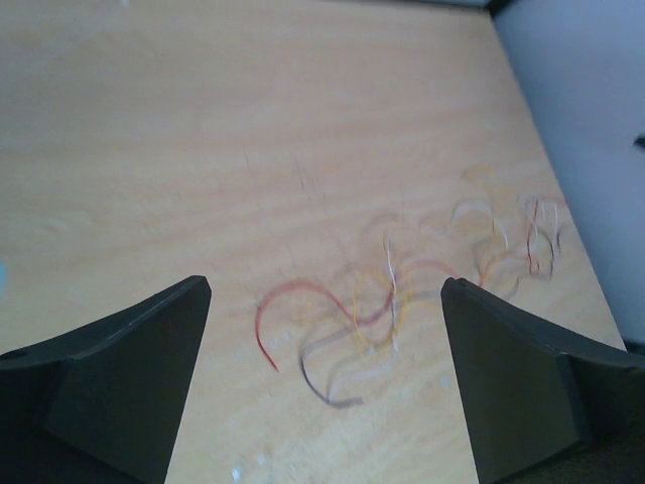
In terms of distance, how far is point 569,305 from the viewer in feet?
2.154

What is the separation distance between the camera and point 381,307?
0.462 m

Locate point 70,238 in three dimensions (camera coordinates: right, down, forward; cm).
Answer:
(-20.7, -0.4, 32.1)

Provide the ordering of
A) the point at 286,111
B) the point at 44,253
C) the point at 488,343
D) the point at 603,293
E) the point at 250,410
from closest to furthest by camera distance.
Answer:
the point at 488,343
the point at 44,253
the point at 250,410
the point at 286,111
the point at 603,293

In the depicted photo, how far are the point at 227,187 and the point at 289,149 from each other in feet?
0.300

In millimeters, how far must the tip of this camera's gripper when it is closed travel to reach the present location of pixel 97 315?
247

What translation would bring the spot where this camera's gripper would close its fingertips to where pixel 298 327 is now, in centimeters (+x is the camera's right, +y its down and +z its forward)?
(-1.8, 6.8, 25.4)

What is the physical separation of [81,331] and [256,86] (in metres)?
0.408

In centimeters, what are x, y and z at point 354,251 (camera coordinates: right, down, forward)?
(3.6, 1.0, 46.1)

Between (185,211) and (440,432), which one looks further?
(440,432)

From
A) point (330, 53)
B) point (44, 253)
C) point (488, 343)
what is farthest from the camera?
point (330, 53)

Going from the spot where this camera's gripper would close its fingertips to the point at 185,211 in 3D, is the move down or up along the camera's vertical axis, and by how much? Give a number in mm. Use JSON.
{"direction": "up", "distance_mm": 48}

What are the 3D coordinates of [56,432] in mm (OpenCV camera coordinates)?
(-45, 32, 67)

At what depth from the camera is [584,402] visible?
0.067 metres

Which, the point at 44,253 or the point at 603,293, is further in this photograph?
the point at 603,293

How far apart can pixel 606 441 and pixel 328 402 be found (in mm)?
363

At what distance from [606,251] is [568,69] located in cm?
35.8

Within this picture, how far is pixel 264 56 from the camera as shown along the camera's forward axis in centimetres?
46.3

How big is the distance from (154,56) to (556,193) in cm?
68.8

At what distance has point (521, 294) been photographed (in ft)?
1.962

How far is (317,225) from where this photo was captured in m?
0.445

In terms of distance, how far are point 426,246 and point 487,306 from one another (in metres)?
0.423

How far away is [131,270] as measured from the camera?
0.338 meters

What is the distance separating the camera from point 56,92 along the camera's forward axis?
342mm

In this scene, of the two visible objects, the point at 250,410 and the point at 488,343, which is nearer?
the point at 488,343

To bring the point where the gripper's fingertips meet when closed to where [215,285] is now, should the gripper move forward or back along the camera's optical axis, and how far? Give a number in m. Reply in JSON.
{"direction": "forward", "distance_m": 0.222}

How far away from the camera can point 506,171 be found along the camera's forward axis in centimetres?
65.5
